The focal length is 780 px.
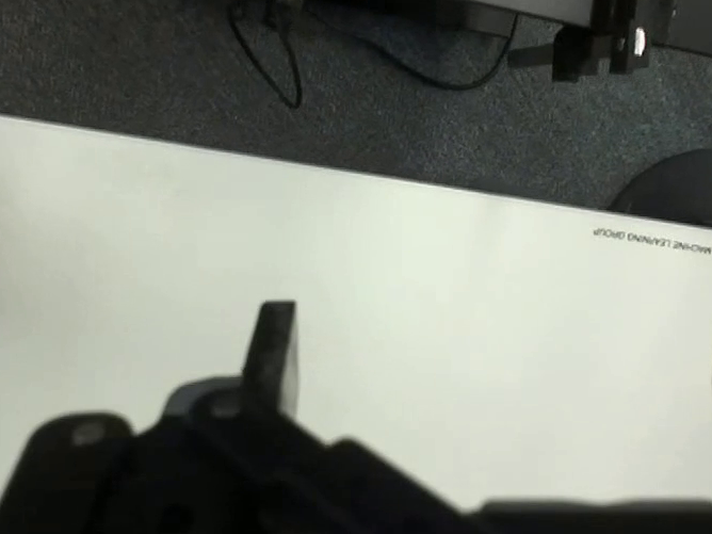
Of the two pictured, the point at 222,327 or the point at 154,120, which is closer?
the point at 222,327

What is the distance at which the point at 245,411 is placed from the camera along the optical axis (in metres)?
0.116

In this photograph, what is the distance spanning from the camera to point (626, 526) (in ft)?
0.312

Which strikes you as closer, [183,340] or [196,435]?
[196,435]

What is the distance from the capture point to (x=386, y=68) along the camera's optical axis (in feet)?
4.687

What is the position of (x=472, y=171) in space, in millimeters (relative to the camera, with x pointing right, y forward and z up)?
(224, 1495, 185)

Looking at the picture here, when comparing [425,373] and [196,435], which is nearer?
[196,435]

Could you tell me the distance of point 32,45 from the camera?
1340 mm

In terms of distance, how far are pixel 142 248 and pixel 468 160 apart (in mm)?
950

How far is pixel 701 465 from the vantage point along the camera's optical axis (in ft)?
2.484

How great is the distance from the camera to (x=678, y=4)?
1.897 ft

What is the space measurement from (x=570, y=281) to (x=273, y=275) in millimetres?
266

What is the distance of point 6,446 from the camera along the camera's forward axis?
0.673 metres

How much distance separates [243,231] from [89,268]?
0.129 meters

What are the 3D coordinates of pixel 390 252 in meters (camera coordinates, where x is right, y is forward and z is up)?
(0.030, 0.676, 0.013)

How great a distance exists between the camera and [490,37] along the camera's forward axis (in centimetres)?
144.0

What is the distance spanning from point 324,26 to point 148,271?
2.868 feet

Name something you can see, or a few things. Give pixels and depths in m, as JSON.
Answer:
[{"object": "table", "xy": [116, 267], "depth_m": 0.646}]
